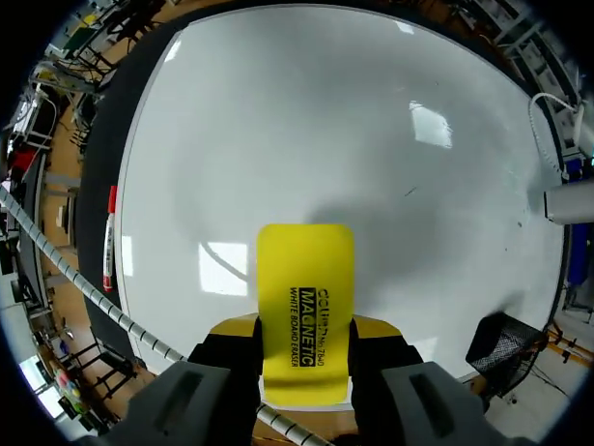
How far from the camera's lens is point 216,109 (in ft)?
0.600

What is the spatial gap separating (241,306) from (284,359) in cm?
9.7

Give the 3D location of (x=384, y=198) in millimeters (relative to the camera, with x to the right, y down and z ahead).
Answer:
(80, -22, 173)

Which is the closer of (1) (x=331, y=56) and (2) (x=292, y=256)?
(2) (x=292, y=256)

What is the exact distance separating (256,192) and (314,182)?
52 mm

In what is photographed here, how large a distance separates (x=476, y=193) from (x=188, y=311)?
13.76 inches

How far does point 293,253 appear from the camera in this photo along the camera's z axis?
10.4cm

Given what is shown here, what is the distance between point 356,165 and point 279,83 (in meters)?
0.121

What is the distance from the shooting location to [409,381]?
0.045 m

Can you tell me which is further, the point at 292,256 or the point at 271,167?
the point at 271,167

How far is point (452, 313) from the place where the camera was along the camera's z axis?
0.166m

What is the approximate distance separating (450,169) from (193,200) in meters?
0.269

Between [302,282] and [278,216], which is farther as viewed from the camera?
[278,216]

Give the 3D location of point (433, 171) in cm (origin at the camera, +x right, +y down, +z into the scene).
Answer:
(13.8, -5.4, 17.0)

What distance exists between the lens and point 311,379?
0.090m

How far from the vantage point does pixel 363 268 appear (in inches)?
6.81

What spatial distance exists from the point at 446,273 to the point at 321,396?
173 millimetres

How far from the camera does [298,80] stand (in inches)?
7.04

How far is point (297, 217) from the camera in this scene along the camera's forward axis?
0.177 metres

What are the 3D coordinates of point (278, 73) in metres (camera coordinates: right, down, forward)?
(-0.022, -0.165, 0.180)

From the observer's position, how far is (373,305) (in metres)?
0.172
